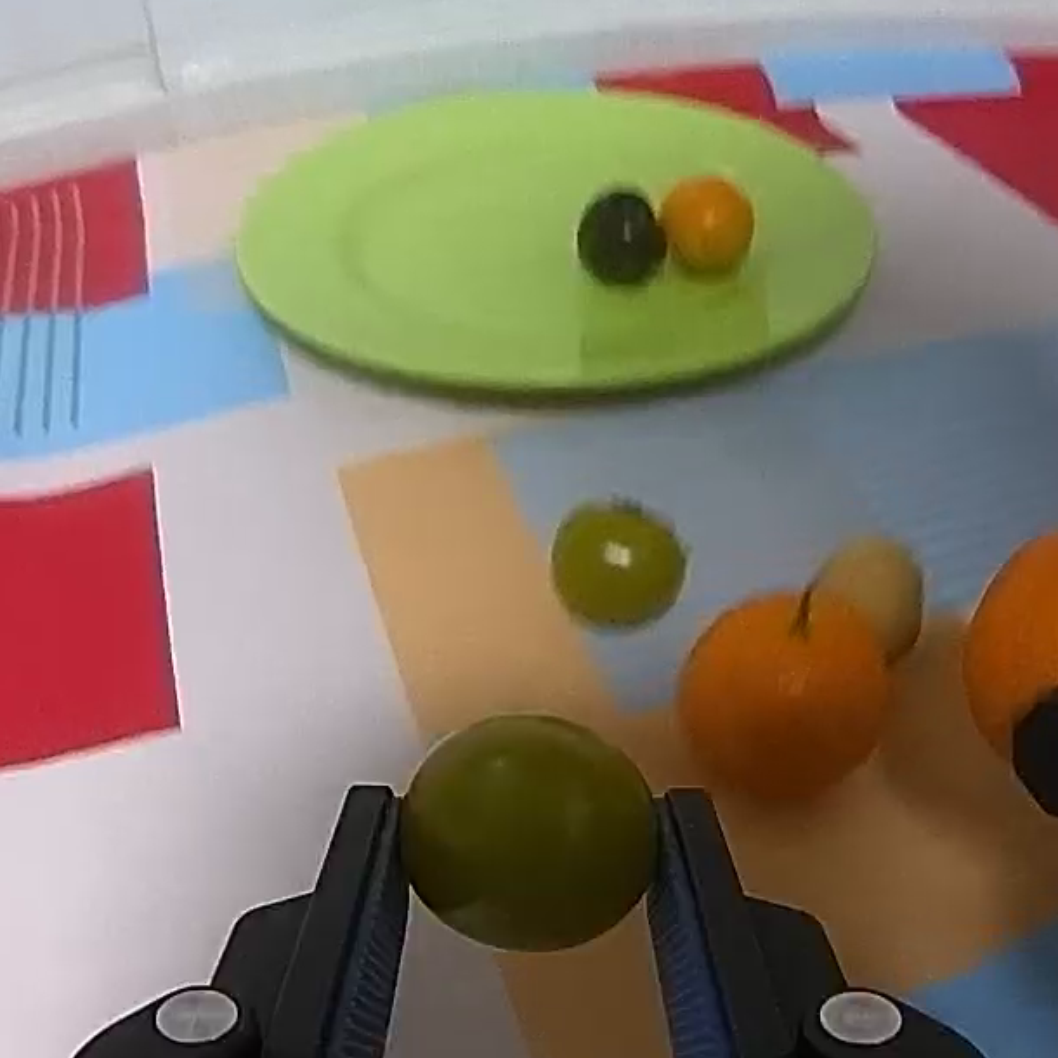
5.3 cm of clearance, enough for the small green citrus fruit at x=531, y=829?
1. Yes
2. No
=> 1
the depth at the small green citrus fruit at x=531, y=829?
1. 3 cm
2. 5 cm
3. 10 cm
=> 3
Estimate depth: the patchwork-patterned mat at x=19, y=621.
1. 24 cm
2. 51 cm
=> 1
